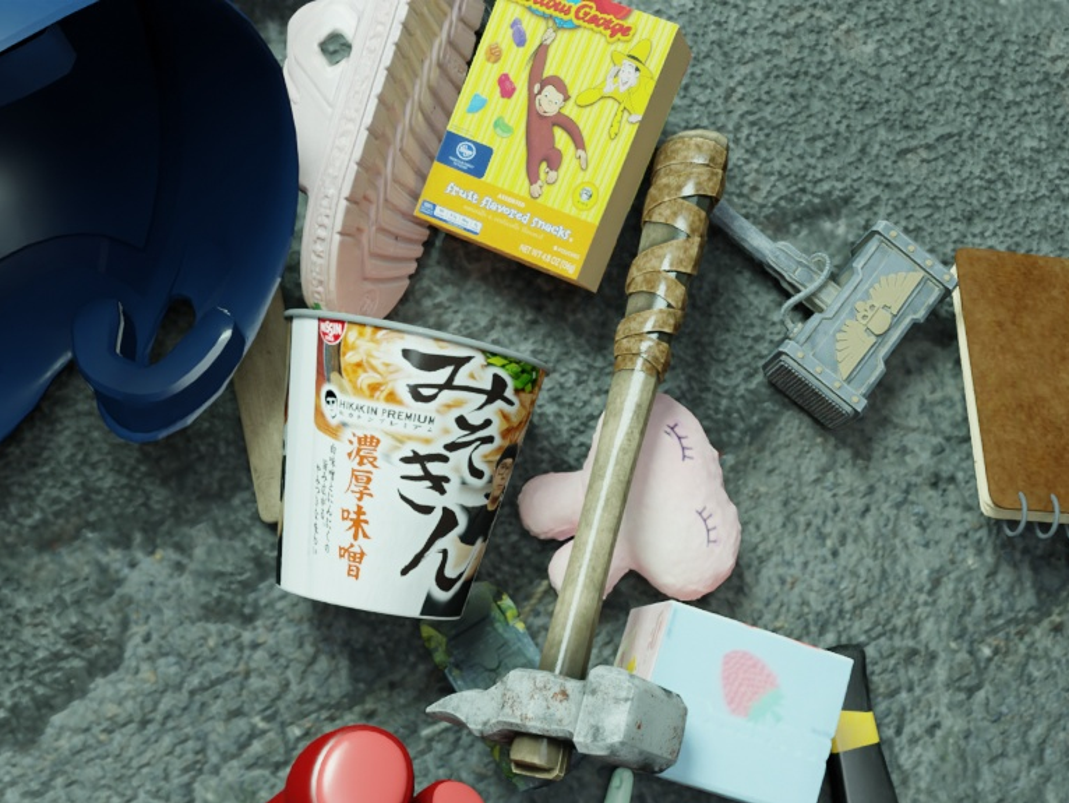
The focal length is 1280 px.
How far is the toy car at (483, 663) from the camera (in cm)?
62.7
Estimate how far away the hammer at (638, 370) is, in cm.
59.3
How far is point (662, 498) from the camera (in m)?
0.62
